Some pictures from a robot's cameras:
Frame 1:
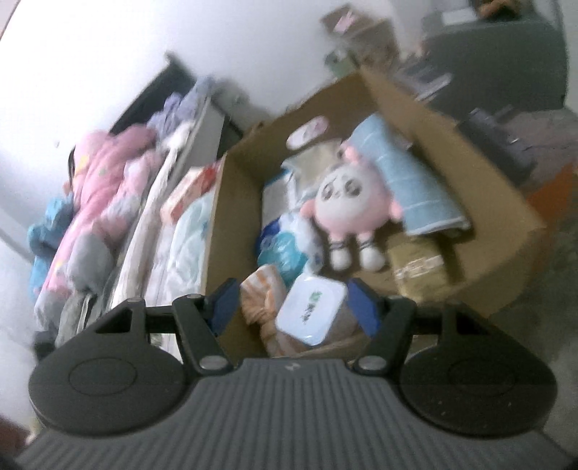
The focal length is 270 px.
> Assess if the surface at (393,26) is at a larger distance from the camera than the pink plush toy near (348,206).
Yes.
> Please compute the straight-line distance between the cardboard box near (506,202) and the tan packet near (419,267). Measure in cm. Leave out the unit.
11.0
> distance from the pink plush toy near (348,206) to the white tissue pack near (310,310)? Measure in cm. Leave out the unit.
12.1
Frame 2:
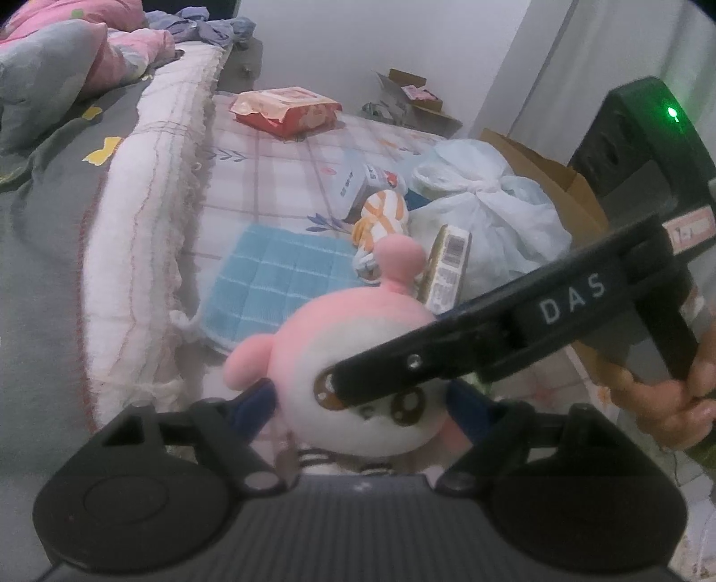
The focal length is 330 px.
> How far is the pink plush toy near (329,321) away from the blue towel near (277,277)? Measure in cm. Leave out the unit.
11.2
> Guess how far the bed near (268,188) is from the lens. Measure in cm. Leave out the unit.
33.9
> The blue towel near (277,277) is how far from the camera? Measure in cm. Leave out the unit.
23.0
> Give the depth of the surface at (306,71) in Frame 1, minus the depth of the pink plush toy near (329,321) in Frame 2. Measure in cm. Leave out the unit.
172.5
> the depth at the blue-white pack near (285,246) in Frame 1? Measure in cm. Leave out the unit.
34.4
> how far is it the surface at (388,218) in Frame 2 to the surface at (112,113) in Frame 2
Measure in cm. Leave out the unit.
39.5
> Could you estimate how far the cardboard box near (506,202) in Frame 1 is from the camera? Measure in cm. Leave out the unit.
14.3
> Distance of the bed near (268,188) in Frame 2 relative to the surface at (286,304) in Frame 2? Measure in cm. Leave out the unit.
18.1
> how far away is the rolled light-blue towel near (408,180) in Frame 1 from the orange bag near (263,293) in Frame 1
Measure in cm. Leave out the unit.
19.3
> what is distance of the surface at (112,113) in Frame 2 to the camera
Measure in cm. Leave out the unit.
29.3
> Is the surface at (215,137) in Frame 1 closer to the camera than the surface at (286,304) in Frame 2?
No.
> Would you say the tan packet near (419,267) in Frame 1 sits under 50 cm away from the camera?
Yes.
